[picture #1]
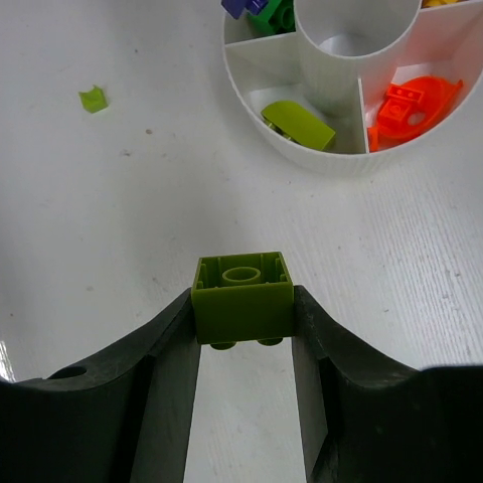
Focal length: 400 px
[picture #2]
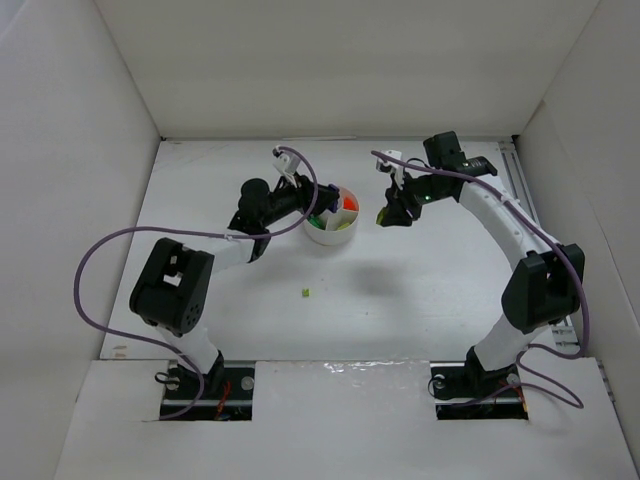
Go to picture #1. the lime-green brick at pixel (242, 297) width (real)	0.03 m
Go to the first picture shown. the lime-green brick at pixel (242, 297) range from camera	0.12 m
